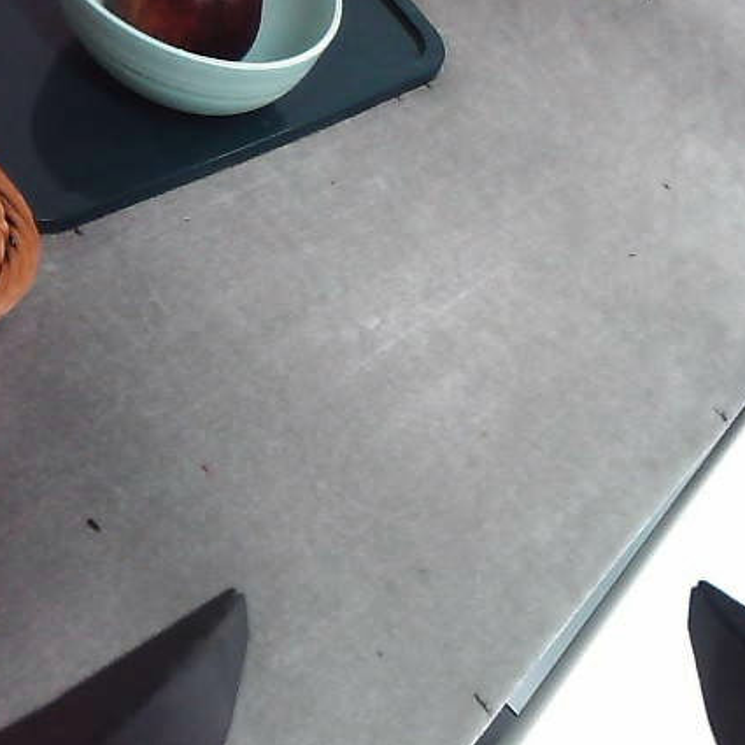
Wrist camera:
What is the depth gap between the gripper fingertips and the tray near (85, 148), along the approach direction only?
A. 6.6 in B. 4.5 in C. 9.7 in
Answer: C.
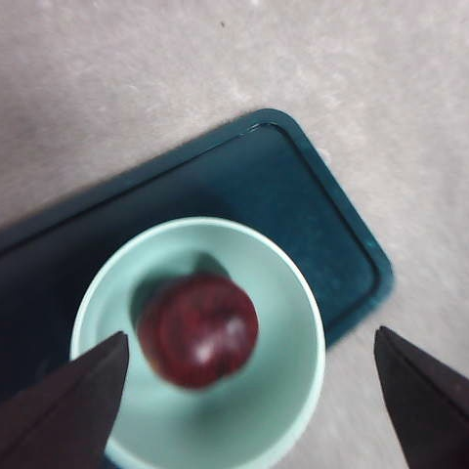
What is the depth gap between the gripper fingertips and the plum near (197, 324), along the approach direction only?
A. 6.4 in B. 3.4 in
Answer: B.
